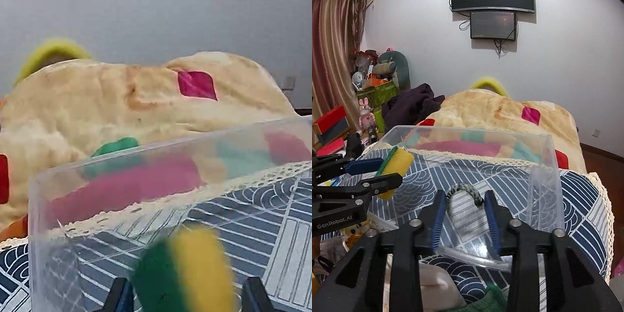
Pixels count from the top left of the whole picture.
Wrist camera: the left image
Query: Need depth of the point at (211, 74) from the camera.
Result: 69.2 cm
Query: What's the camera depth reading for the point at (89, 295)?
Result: 18.1 cm
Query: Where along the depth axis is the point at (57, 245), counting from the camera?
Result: 16.9 cm
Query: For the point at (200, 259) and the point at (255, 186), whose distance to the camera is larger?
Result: the point at (255, 186)
